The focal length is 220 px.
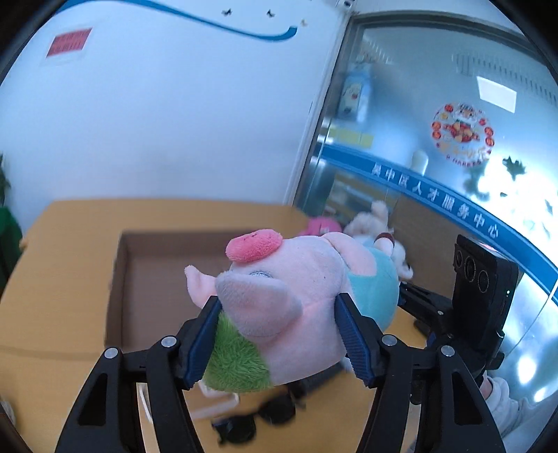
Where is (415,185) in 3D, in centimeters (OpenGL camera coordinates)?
(62.7, 25.9, -80.6)

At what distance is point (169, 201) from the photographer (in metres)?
0.908

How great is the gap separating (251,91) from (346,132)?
58.7 centimetres

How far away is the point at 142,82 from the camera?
1.746 ft

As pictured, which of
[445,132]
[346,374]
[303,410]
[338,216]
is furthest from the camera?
[338,216]

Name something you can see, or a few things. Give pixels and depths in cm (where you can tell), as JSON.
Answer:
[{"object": "cardboard box", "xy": [153, 279], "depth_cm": 45.7}, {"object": "desk", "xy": [52, 307]}]

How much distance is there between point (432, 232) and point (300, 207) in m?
0.859

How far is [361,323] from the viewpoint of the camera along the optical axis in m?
0.086

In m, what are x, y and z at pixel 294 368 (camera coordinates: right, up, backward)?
(0.009, -0.072, -0.107)

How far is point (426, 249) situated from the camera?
78.4 centimetres

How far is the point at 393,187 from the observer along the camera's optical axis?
899 mm

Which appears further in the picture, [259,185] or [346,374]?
[259,185]

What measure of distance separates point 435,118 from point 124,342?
132.3cm

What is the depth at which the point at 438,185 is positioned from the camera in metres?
0.710

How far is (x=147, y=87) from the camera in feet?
1.837

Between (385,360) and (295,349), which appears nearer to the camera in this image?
(385,360)

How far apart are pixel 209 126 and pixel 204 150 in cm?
11.4

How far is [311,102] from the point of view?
1.063 metres
